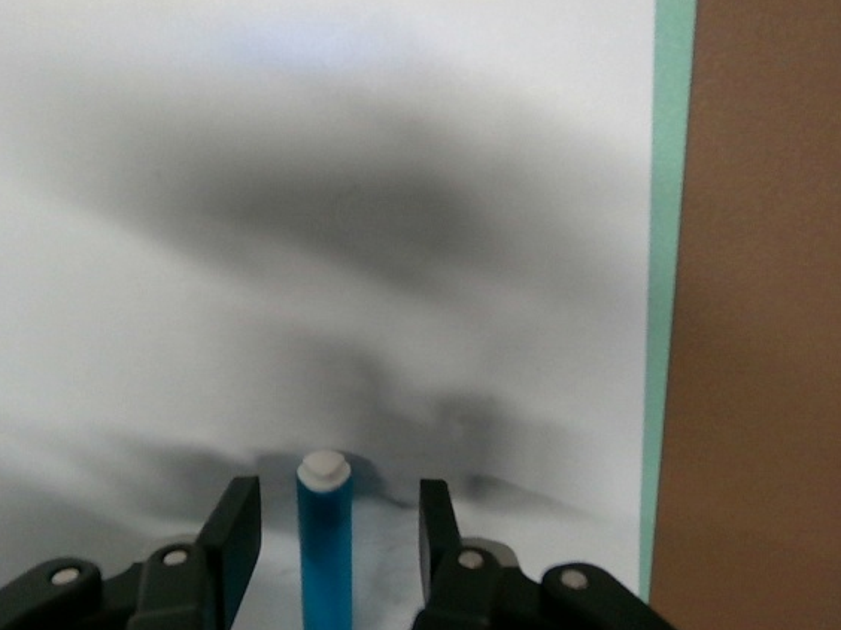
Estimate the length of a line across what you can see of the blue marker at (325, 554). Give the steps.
Actual span: about 1.5 cm
Opposite edges: (300, 554), (352, 554)
Span in pixels = 352 - 300 = 52 px
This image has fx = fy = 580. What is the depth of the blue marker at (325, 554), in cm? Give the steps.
Depth = focal length * actual span / span in pixels = 580 * 1.5 / 52 = 16.7 cm
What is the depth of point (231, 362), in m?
0.163
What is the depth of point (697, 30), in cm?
13.7
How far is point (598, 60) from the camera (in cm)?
13.8
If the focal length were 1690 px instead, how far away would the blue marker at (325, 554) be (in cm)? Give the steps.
Depth = focal length * actual span / span in pixels = 1690 * 1.5 / 52 = 48.8 cm
